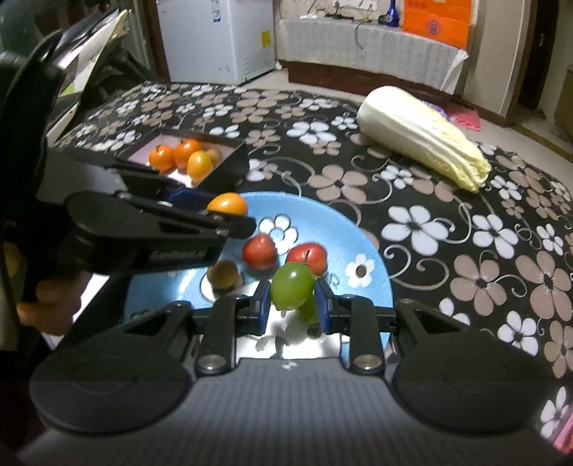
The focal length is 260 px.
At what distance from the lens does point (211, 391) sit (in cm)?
4.6

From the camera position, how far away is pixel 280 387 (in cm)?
4.8

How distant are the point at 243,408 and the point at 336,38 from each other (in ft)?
6.041

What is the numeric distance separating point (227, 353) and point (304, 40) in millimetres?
1925

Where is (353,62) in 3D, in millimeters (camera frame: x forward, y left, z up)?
(1479, -404, 1026)

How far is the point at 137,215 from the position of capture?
0.111 m

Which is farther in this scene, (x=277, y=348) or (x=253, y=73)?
(x=253, y=73)

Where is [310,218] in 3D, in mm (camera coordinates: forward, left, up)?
(245, -18, 2)

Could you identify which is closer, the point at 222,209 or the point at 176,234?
the point at 176,234

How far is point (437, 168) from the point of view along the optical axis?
0.314 m

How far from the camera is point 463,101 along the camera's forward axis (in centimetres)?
155.4

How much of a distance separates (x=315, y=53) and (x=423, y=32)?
0.748 metres

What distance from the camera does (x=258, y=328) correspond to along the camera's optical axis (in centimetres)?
9.4

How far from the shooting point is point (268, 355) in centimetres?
17.8

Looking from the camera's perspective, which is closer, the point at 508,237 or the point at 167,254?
the point at 167,254

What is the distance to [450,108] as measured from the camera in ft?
4.813

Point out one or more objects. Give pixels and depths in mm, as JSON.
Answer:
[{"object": "white freezer", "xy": [218, 39], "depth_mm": 1547}, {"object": "green fruit", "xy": [292, 289], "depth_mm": 138}, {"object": "brown fruit", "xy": [222, 275], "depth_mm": 205}]

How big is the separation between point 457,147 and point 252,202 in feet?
0.860
